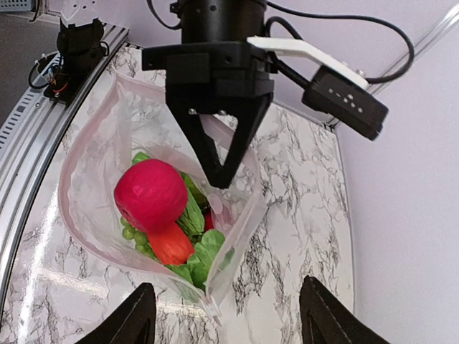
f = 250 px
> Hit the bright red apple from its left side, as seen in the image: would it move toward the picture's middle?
yes
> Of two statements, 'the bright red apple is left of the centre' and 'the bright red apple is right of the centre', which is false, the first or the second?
the second
